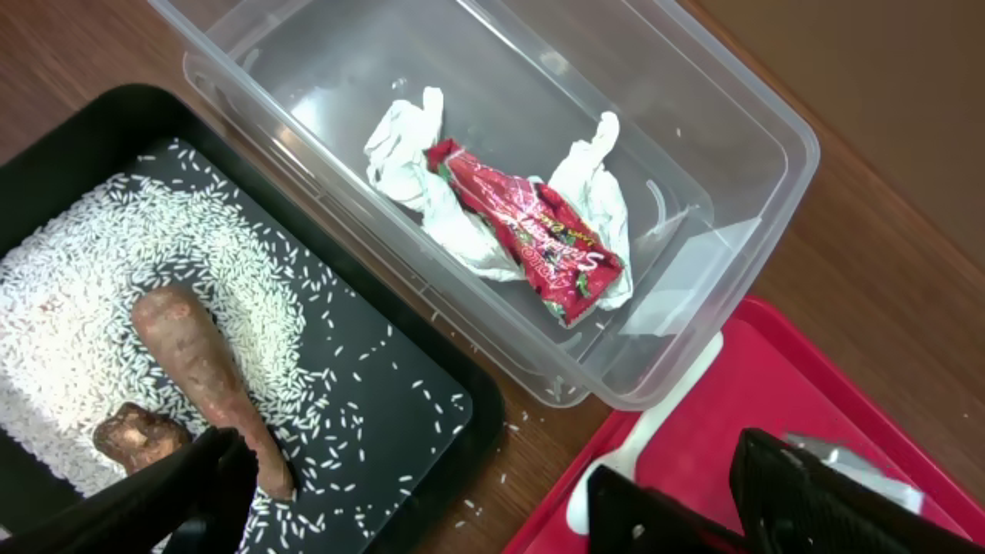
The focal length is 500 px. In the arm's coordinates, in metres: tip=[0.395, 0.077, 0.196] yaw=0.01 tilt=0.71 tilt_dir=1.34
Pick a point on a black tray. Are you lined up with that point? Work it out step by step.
Black tray: pixel (464, 416)
Spot straight below the gripper: (419, 417)
Error right in the image ~ 0.026 m
Error up in the image ~ 0.000 m
Image right, in the arm's axes = (cos(yaw), sin(yaw)) = (cos(0.01), sin(0.01)) = (1.000, 0.010)
Image up, in the arm's axes = (-sin(yaw), cos(yaw)) = (-0.010, 1.000)
Move = error right * image right + error up * image up = 0.026 * (1.000, 0.010) + 0.000 * (-0.010, 1.000) = (0.026, 0.000) m
Goal = tip + move = (0.395, 0.077) + (0.026, 0.000) = (0.421, 0.077) m
Length of the move = sqrt(0.026**2 + 0.000**2) = 0.026 m
Lined up (within 0.02 m)? 0.026 >= 0.02, so no
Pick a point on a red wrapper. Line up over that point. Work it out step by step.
Red wrapper: pixel (531, 231)
Spot straight below the gripper: (419, 417)
Error right in the image ~ 0.060 m
Error up in the image ~ 0.107 m
Image right, in the arm's axes = (cos(yaw), sin(yaw)) = (cos(0.01), sin(0.01)) = (1.000, 0.010)
Image up, in the arm's axes = (-sin(yaw), cos(yaw)) = (-0.010, 1.000)
Move = error right * image right + error up * image up = 0.060 * (1.000, 0.010) + 0.107 * (-0.010, 1.000) = (0.059, 0.108) m
Goal = tip + move = (0.395, 0.077) + (0.059, 0.108) = (0.454, 0.185) m
Length of the move = sqrt(0.059**2 + 0.108**2) = 0.123 m
Already lined up (within 0.02 m)? 0.123 >= 0.02, so no
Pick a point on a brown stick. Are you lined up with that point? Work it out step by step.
Brown stick: pixel (202, 362)
Spot straight below the gripper: (419, 417)
Error right in the image ~ -0.112 m
Error up in the image ~ 0.027 m
Image right, in the arm's axes = (cos(yaw), sin(yaw)) = (cos(0.01), sin(0.01)) = (1.000, 0.010)
Image up, in the arm's axes = (-sin(yaw), cos(yaw)) = (-0.010, 1.000)
Move = error right * image right + error up * image up = -0.112 * (1.000, 0.010) + 0.027 * (-0.010, 1.000) = (-0.112, 0.026) m
Goal = tip + move = (0.395, 0.077) + (-0.112, 0.026) = (0.283, 0.103) m
Length of the move = sqrt((-0.112)**2 + 0.026**2) = 0.115 m
Lined up (within 0.02 m)? 0.115 >= 0.02, so no
